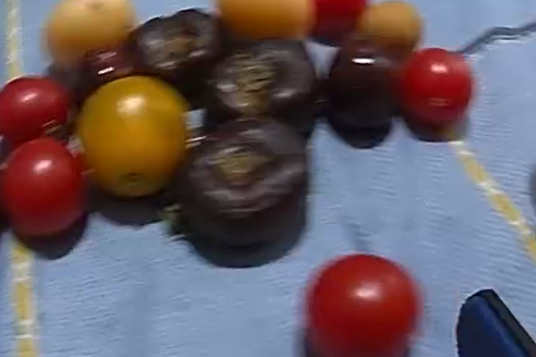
For the red tomato at (363,304) to come early in a sideways sweep across the picture, which side should the sweep start on, left or right?
=> right
If the dark wrinkled fruit at (244,178) got shoved away from the red tomato at (363,304), would it move to the right from the camera's view?
=> no
